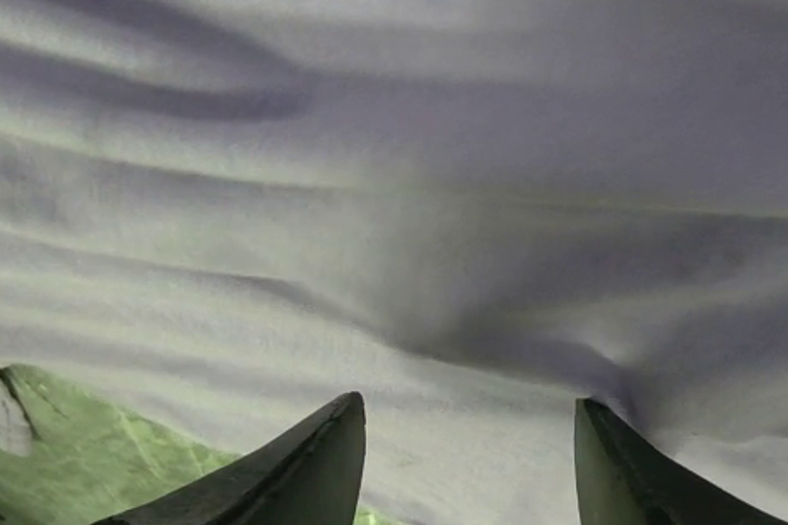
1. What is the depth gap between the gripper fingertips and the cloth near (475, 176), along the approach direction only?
1.1 cm.
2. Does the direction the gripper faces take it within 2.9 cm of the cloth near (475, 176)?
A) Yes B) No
B
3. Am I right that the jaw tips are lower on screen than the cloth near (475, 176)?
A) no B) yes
B
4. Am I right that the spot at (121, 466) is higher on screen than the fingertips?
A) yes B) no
B
